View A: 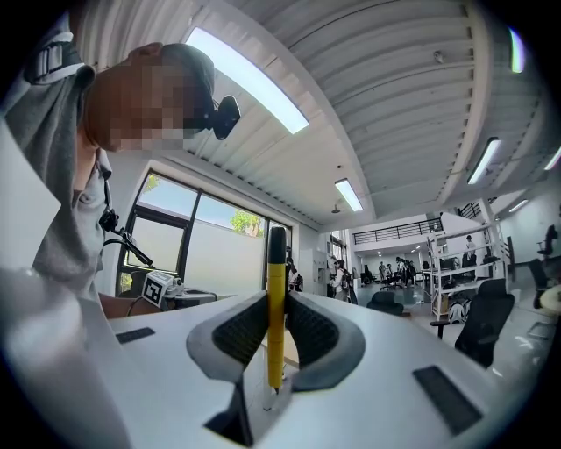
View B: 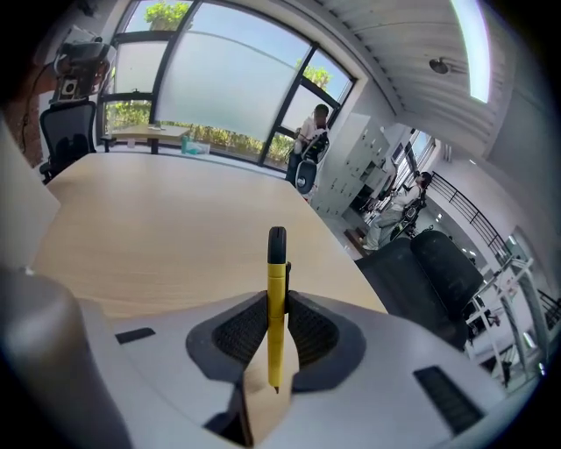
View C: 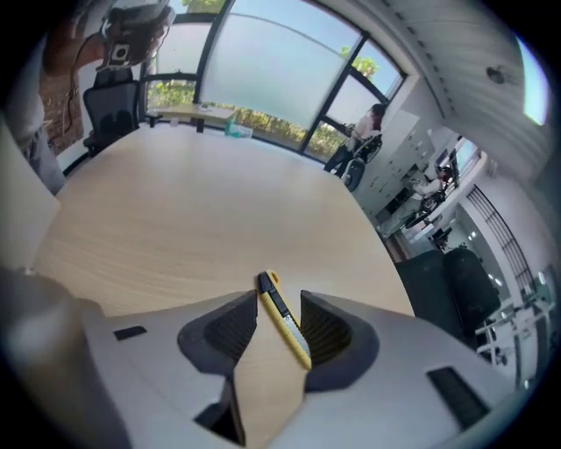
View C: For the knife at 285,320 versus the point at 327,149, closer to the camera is the knife at 285,320.
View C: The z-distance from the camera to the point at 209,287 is 16 centimeters.
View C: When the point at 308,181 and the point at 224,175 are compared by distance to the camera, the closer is the point at 224,175.
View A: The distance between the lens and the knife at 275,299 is 10 centimeters.
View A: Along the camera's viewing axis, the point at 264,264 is 301 centimeters out.
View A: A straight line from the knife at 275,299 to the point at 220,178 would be 243 centimeters long.
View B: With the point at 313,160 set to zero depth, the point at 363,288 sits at -135 centimeters.
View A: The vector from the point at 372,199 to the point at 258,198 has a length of 269 centimeters.
